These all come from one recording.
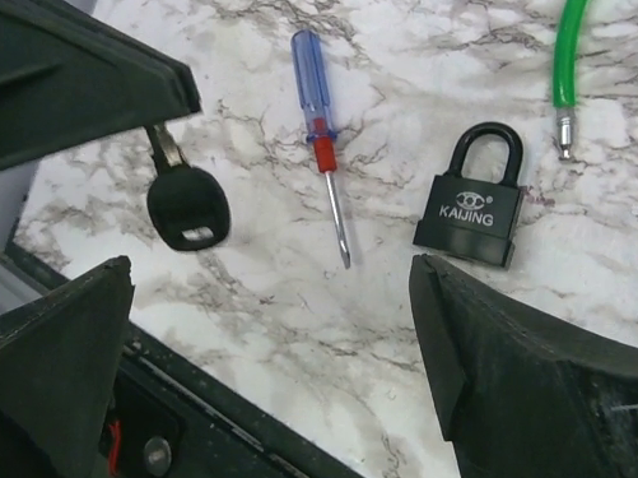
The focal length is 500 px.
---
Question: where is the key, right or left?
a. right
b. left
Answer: b

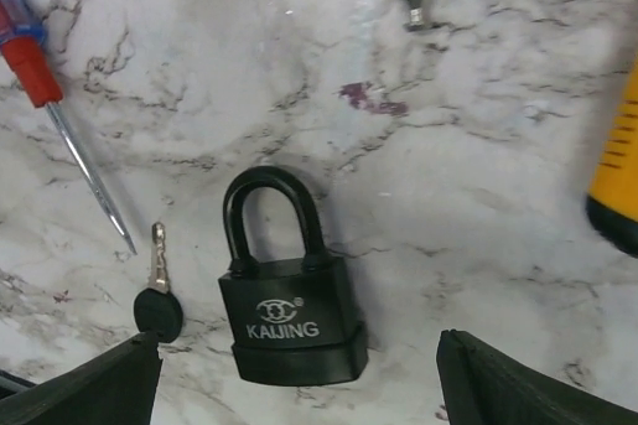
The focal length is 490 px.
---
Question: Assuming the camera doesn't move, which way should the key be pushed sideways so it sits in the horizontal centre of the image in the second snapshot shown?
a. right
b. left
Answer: a

